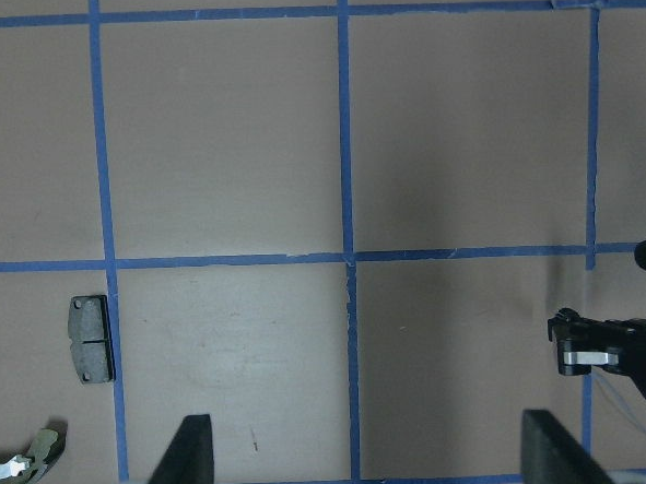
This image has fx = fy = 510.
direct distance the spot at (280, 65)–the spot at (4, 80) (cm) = 27.0
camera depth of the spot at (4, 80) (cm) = 49.3
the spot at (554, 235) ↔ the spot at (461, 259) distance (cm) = 9.6
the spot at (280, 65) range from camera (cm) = 49.1
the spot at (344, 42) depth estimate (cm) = 48.9
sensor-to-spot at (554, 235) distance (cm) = 50.8
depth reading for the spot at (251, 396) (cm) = 52.4
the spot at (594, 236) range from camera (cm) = 50.8
